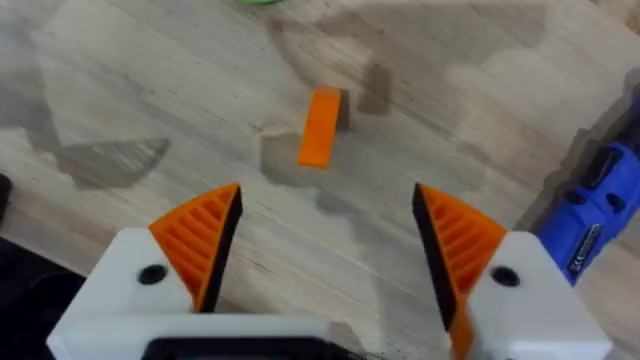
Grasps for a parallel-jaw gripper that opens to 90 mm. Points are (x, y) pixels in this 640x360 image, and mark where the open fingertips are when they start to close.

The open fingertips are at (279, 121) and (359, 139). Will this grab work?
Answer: Yes

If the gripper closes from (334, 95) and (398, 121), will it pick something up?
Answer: No

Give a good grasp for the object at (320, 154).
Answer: [[290, 120], [350, 132]]

